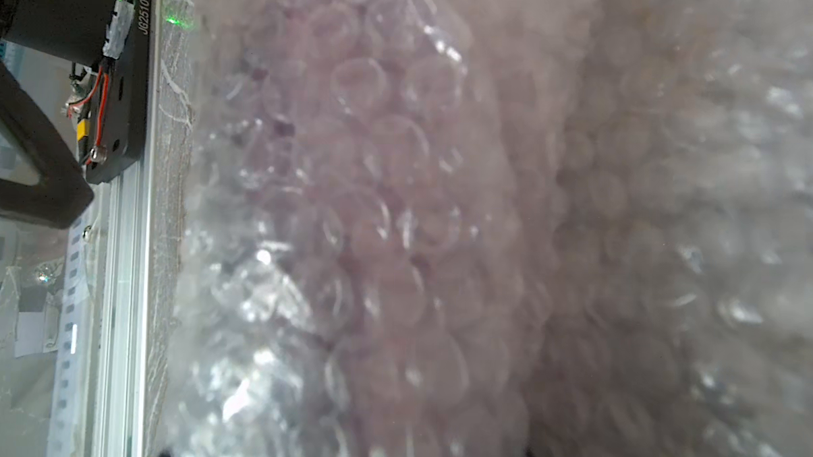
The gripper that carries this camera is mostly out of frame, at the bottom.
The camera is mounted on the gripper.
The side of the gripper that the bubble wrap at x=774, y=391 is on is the right.
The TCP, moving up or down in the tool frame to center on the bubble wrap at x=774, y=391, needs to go 3.0 cm up.
